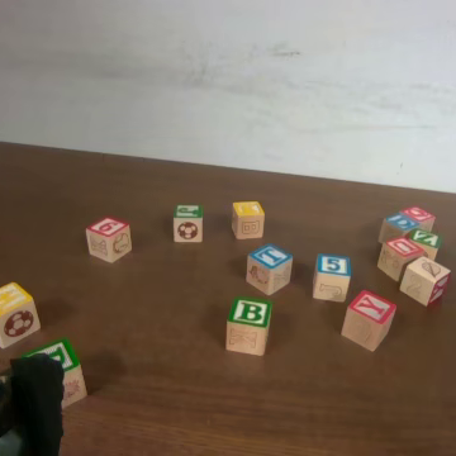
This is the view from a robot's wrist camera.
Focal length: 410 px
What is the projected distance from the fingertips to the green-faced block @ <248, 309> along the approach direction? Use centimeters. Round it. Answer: About 19 cm, forward only.
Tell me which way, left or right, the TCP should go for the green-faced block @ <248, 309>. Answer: The answer is left.
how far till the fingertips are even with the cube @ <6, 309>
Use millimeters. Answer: Approx. 170 mm.
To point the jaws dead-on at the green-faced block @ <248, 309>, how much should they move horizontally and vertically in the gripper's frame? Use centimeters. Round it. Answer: It's 1 cm left and 12 cm down in the gripper's frame.
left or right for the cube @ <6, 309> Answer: Going by the photo, left.
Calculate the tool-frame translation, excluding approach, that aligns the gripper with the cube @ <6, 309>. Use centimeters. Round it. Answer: Aligning the claw with the cube @ <6, 309> in the end effector's frame takes 19 cm left and 11 cm down.
